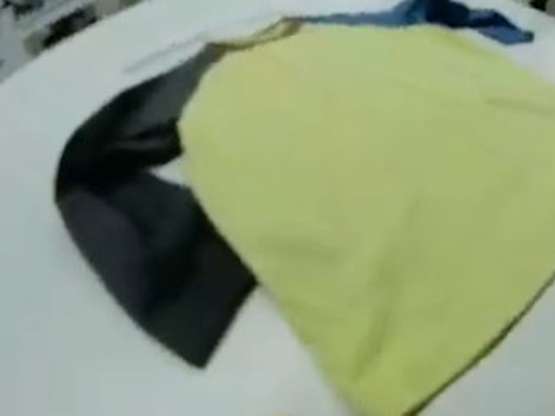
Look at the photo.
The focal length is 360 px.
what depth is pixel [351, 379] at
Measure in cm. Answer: 13.8 cm
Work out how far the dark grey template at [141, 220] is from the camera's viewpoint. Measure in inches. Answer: 8.5 in
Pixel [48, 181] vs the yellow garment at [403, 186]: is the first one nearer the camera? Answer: No
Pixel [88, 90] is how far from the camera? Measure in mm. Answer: 437 mm
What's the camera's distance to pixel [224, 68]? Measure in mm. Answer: 360 mm
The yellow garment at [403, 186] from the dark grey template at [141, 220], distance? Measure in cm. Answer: 16.3 cm
